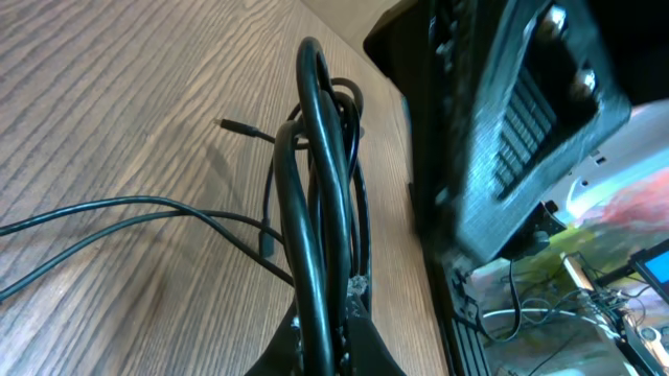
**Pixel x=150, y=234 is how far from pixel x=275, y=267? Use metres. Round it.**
Roughly 0.10 metres.

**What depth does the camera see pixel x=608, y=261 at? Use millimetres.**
Roughly 1444 millimetres.

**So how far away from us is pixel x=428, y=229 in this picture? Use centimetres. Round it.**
Roughly 8 centimetres.

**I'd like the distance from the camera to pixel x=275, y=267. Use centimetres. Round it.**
Roughly 28 centimetres.

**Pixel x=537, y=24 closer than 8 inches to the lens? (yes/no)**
Yes.

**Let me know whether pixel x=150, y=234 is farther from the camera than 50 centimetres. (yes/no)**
No.

